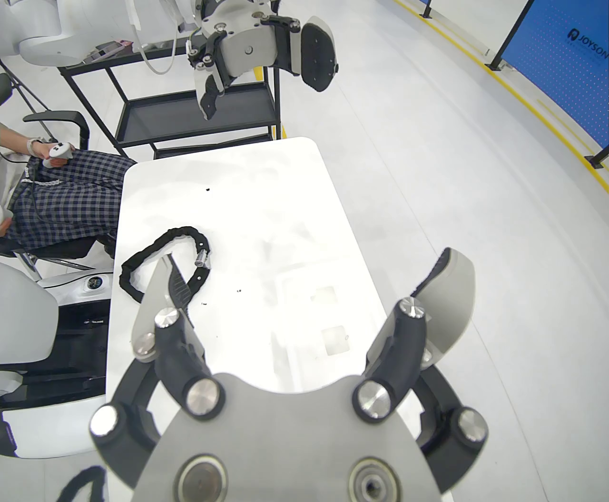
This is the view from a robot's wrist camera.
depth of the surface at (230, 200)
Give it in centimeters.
around 63.0 cm
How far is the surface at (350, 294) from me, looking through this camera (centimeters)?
around 49.3 cm
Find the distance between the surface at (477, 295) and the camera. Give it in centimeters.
around 113.1 cm
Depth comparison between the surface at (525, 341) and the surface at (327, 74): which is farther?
the surface at (525, 341)
